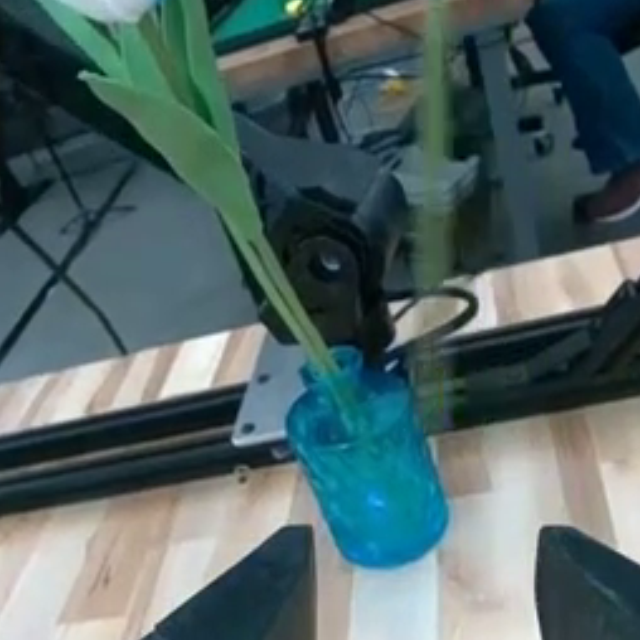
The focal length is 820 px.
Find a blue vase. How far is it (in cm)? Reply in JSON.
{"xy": [356, 439], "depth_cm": 39.1}
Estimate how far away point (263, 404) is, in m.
0.532
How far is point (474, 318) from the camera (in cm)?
59.0
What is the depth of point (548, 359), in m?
0.477
